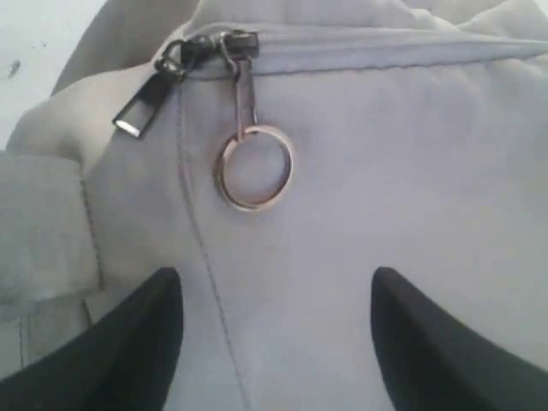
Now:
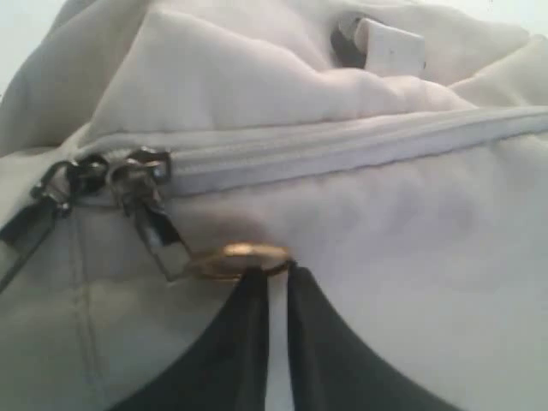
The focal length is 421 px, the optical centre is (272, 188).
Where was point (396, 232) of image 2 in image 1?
[405, 124]
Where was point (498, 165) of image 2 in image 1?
[485, 81]
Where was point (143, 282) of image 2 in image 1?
[225, 140]
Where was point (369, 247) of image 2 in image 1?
[384, 133]
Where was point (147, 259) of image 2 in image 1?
[228, 124]
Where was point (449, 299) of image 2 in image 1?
[442, 181]
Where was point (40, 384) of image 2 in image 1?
[157, 202]
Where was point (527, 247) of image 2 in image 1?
[505, 148]
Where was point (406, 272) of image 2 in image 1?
[411, 157]
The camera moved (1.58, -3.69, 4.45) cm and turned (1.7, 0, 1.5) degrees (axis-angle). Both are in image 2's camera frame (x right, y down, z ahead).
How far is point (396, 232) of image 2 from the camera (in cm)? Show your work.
In image 1: (405, 124)
Lens distortion: small
With the camera's turn undone = (405, 124) rotated by (-1.7, 0, -1.5) degrees = (403, 133)
Disparity in y = 133 - 232 = -99 px
Pixels from centre = 133 - 188 = -55 px
Depth = (focal length * move down - pixels from centre * move ahead) / disparity = (421 * (-3.69) - (-55) * 4.45) / (-99) = (-1553.49 - (-244.75)) / (-99) = -1308.74 / (-99) = 13.2 cm
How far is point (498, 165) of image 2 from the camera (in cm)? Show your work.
In image 1: (485, 81)
Lens distortion: small
With the camera's turn undone = (485, 81) rotated by (-1.7, 0, -1.5) degrees = (481, 89)
Disparity in y = 89 - 165 = -76 px
Pixels from centre = 89 - 188 = -99 px
Depth = (focal length * move down - pixels from centre * move ahead) / disparity = (421 * (-3.69) - (-99) * 4.45) / (-76) = (-1553.49 - (-440.55)) / (-76) = -1112.94 / (-76) = 14.6 cm
